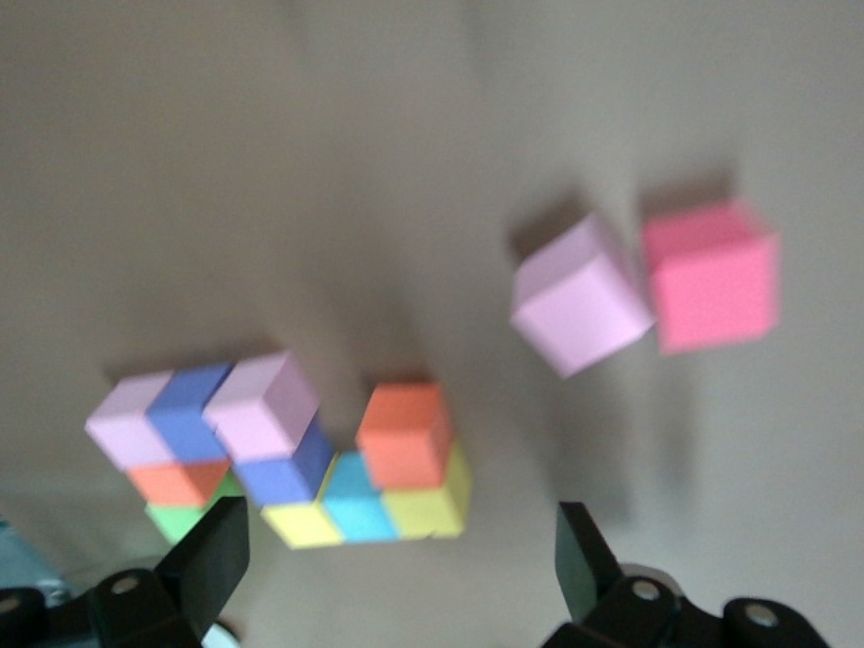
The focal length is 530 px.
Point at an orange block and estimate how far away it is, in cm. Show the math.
Position in the image: (407, 431)
Opposite edges: (405, 384), (405, 488)
Apparent size = 488 - 384 = 104 px
True size ~ 8.8 cm
Depth = focal length * true size / apparent size = 530 * 8.8 / 104 = 44.8 cm
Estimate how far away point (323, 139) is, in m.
0.349
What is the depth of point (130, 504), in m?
0.633
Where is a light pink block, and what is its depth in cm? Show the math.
Position in the image: (262, 411)
Opposite edges: (219, 437), (309, 381)
Apparent size = sqrt((309 - 219)**2 + (437 - 381)**2) = 106 px
True size ~ 8.8 cm
Depth = focal length * true size / apparent size = 530 * 8.8 / 106 = 44.0 cm
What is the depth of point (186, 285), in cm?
43.5
